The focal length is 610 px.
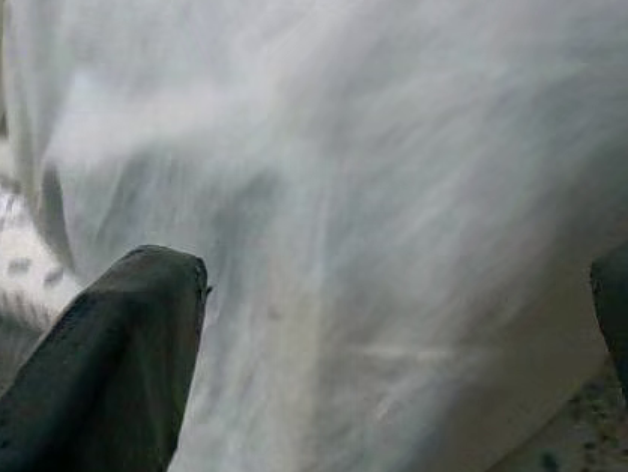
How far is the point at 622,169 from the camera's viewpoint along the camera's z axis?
5.01 inches

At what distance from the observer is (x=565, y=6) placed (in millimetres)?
136

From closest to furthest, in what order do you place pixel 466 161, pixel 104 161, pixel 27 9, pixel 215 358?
pixel 466 161, pixel 215 358, pixel 104 161, pixel 27 9

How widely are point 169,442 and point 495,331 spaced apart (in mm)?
66

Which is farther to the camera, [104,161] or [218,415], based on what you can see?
[104,161]

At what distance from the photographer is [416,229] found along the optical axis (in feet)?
0.405

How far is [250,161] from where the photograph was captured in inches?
5.45

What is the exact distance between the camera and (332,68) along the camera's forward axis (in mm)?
136

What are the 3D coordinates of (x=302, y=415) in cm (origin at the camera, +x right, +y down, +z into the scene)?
(-0.2, 3.7, 12.7)

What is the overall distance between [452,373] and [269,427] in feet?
0.133

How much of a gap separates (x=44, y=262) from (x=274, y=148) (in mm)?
163

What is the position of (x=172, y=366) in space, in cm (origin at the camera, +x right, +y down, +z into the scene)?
(-2.0, 1.8, 8.9)

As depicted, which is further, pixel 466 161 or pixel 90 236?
pixel 90 236

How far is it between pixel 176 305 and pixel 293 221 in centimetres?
4.8

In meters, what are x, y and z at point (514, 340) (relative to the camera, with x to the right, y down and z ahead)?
(0.041, 0.022, 0.124)

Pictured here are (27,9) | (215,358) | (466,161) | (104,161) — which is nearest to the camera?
(466,161)

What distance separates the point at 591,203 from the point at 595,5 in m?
0.049

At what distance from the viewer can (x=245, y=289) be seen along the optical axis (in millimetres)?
142

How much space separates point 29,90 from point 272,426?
18.4 cm

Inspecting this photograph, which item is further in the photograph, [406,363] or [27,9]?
[27,9]

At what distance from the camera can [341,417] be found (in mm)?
126

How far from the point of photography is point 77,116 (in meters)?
0.209

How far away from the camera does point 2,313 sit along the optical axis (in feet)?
0.810
